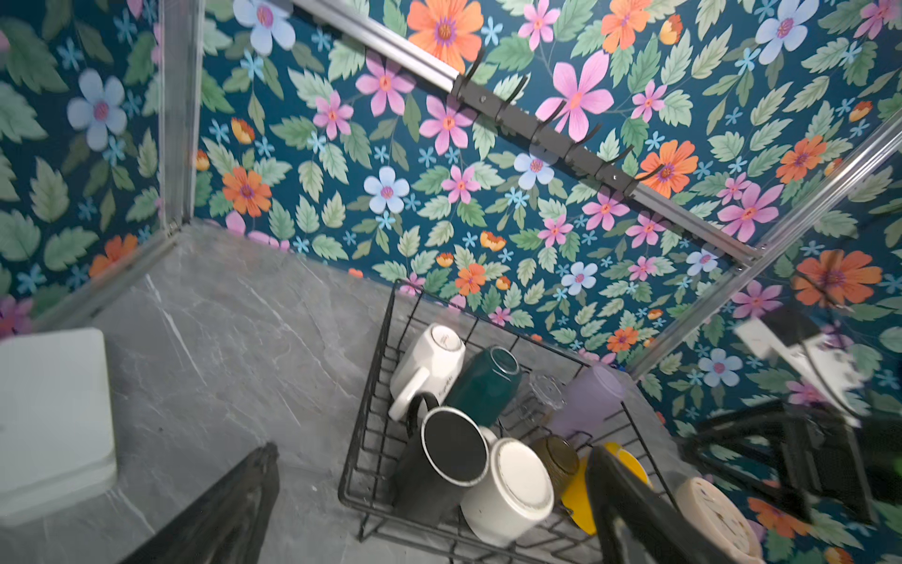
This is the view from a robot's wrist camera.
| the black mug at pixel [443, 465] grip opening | 3 inches |
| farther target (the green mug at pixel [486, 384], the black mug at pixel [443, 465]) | the green mug |
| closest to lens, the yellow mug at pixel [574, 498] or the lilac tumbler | the yellow mug |
